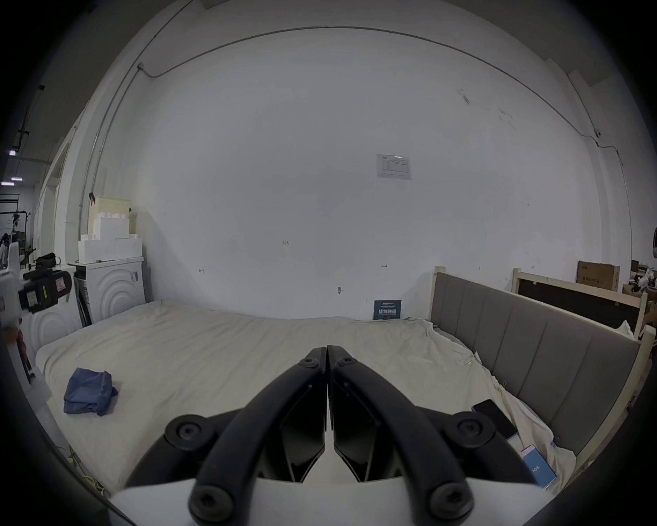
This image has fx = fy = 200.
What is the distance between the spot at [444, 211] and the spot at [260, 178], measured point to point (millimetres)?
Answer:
1227 millimetres
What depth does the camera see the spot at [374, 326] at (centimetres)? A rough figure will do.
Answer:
104 centimetres
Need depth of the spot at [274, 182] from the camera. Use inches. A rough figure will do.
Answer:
46 inches
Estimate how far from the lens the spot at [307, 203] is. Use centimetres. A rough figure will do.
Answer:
117 centimetres
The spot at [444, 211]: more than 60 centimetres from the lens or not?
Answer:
yes
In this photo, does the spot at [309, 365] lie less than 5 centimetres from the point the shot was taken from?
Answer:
no
